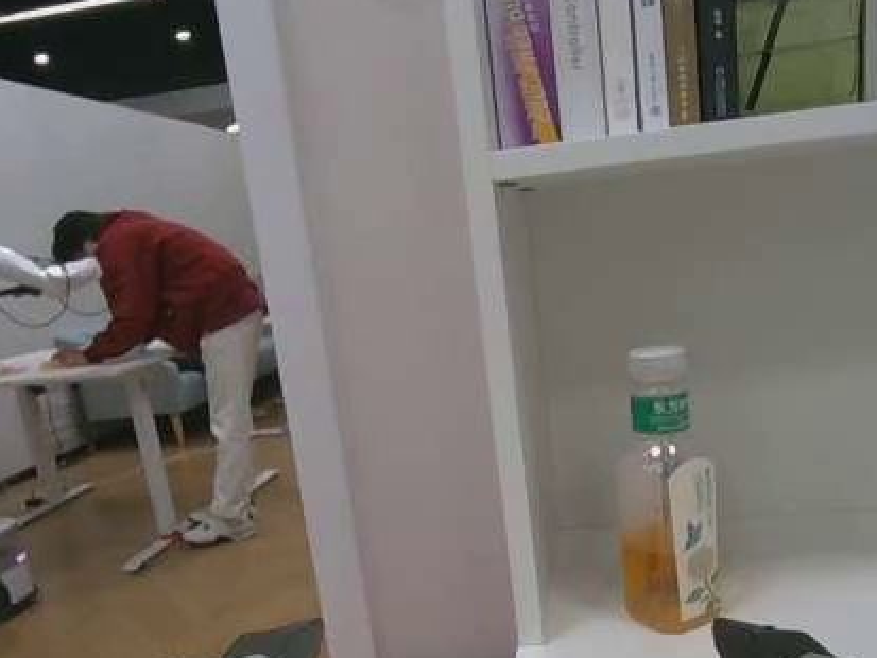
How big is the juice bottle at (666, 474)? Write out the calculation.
Real size ~ 20.4 cm
Opposite edges: (664, 346), (670, 631)
Size in pixels = sqrt((670 - 664)**2 + (631 - 346)**2) = 285 px
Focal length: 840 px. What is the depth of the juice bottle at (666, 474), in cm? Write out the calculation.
Distance = focal length * real size / size in pixels = 840 * 20.4 / 285 = 60.1 cm
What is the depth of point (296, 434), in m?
0.850
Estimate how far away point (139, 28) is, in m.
5.922
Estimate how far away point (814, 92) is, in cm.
59.0
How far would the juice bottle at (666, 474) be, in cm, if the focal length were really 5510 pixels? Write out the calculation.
Distance = focal length * real size / size in pixels = 5510 * 20.4 / 285 = 394.4 cm
